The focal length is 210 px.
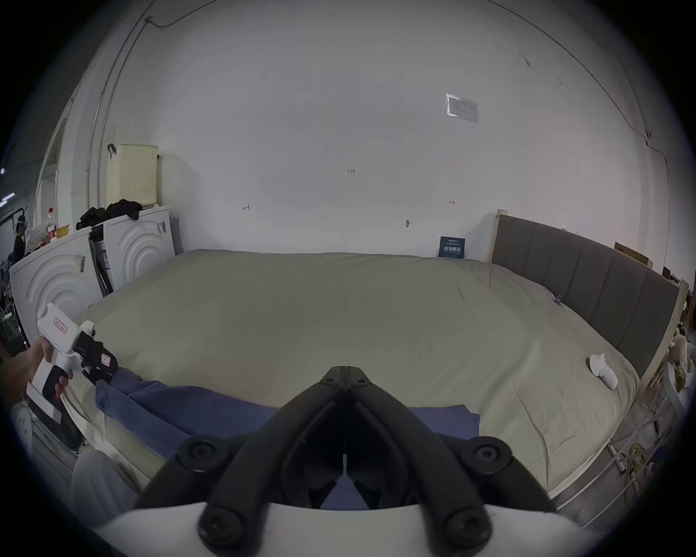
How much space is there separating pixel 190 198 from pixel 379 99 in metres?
1.371

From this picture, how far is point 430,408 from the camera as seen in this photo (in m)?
0.280

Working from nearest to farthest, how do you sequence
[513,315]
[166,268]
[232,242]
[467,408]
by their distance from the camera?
1. [467,408]
2. [513,315]
3. [166,268]
4. [232,242]

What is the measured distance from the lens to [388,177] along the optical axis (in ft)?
3.429

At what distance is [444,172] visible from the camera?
1012mm

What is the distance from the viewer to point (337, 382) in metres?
0.088

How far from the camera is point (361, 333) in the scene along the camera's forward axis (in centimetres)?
47.0

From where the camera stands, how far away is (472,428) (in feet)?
0.733

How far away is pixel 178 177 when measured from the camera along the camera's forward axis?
1031 mm

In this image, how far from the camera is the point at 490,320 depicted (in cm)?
50.5

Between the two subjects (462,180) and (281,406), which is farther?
(462,180)

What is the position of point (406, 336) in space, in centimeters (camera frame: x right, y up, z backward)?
(13.6, -13.4, -45.9)

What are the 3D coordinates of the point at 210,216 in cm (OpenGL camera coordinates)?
(-92.6, 42.0, -114.2)

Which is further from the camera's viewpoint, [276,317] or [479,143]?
[479,143]

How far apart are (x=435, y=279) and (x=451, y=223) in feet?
1.775

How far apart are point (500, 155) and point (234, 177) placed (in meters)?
1.695

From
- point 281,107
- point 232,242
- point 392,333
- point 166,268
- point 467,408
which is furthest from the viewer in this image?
point 232,242

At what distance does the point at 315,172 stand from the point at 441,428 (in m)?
1.196

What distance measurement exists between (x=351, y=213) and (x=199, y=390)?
106.7 centimetres

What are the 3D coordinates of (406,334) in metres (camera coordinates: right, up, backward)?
(0.137, -0.131, -0.464)

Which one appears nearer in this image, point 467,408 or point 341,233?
point 467,408

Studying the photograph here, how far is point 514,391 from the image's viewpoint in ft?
0.904

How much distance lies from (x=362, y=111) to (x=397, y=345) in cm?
117.9
